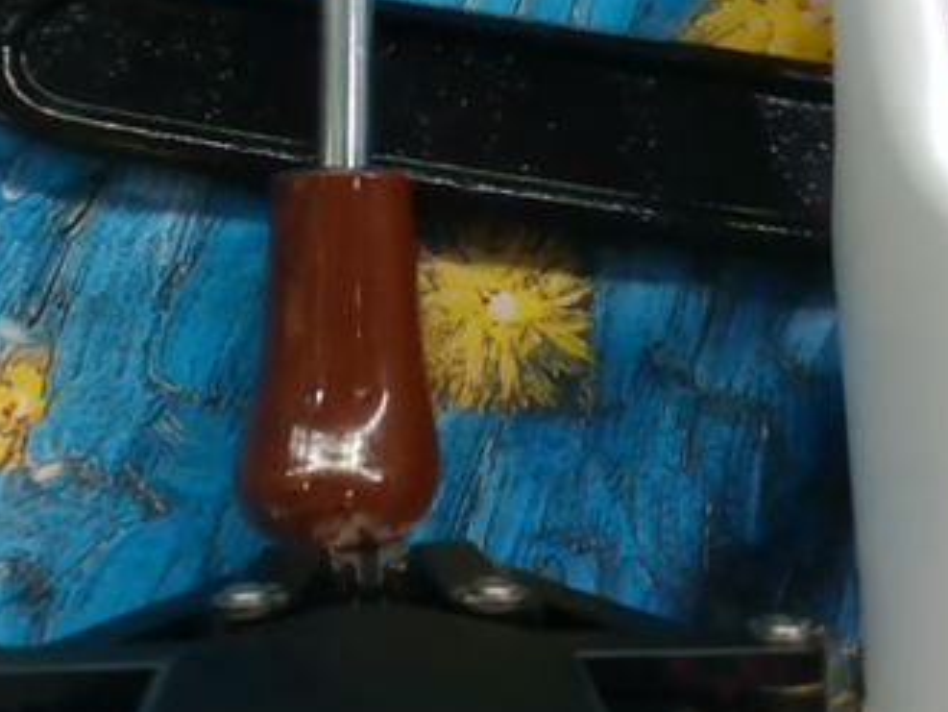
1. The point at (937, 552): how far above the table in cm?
Its height is 6.6cm.
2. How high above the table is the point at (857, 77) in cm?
It's 6.5cm up.
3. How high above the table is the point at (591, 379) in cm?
Its height is 0.0cm.
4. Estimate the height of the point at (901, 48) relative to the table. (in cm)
It's 7.2cm up.
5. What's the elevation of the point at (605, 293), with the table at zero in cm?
It's 0.0cm up.
